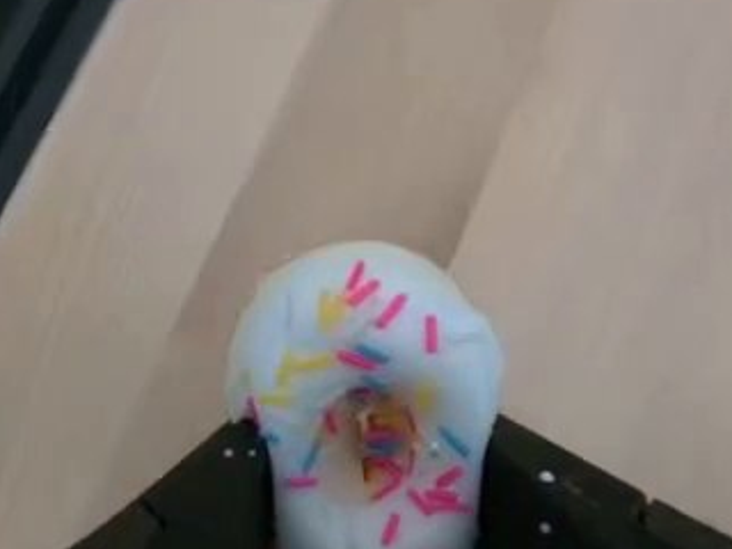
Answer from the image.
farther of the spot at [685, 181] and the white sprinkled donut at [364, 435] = The spot at [685, 181]
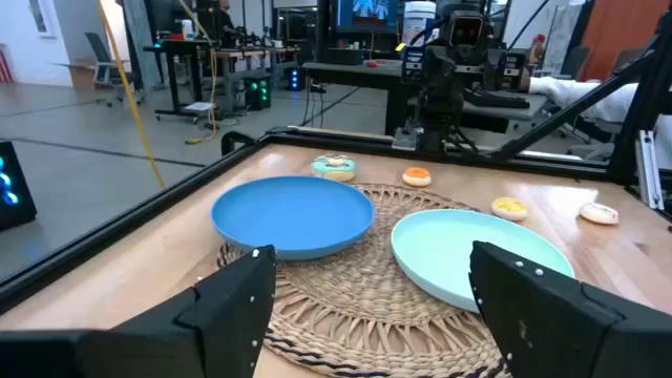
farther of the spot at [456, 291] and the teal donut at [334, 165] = The teal donut at [334, 165]
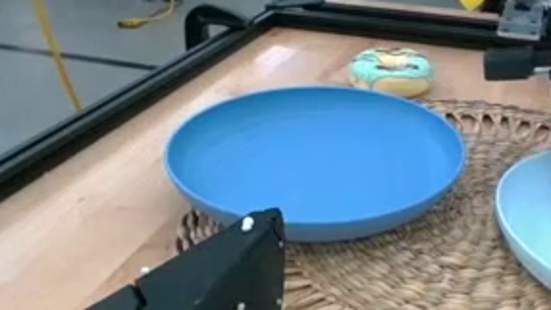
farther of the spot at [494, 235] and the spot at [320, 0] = The spot at [320, 0]
